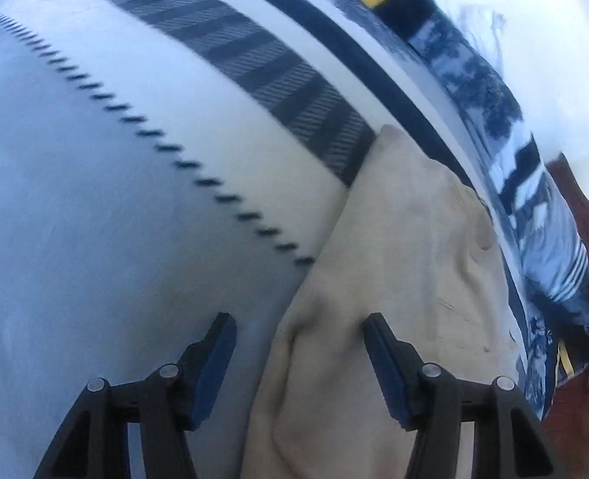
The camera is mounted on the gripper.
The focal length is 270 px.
Operator: How far would I have to move to get from the blue-and-white striped bedspread @ x=88, y=217 to the beige knit sweater @ x=400, y=286 in a straight line (metres)? No need to be exact.
Robot: 0.18m.
Operator: From the camera's point of view, which is nearer: the beige knit sweater @ x=400, y=286 or the blue-and-white striped bedspread @ x=88, y=217?
Robot: The blue-and-white striped bedspread.
Operator: Determine the additional camera distance of pixel x=452, y=54 over pixel x=295, y=457. [metres] No need to be exact.
Robot: 0.36m.
Operator: Need depth of pixel x=307, y=450 from the camera. [metres] No need to be exact.
Robot: 0.10m.
